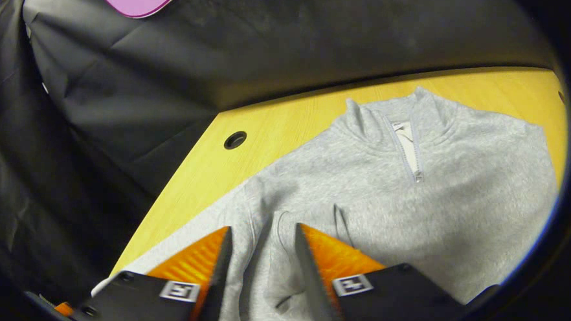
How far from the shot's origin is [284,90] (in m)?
0.40

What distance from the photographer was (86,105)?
1.191 feet

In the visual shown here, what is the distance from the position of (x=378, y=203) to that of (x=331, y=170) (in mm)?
87

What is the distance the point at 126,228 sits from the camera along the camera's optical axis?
1.702 feet

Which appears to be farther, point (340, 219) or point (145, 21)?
point (145, 21)

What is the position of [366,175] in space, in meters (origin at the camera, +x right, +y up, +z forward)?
(0.094, -0.021, 0.227)

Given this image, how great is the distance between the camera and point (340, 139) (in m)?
0.28

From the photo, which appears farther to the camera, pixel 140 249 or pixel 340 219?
pixel 140 249

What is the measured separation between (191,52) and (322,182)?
35.7cm

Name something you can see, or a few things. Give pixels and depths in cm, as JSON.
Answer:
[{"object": "short zip", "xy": [408, 145], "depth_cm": 23.0}, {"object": "garment", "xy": [426, 194], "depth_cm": 15.7}]

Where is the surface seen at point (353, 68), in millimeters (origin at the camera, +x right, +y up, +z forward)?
(130, 185, 333)

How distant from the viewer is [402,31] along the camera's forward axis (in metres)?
0.25

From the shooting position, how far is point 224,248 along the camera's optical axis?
0.328ft

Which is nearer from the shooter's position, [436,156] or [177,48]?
[436,156]

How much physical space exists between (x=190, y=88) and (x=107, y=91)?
250mm

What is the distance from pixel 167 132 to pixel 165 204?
0.23 metres

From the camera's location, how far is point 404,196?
0.17 metres

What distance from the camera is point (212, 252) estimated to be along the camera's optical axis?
9.5cm
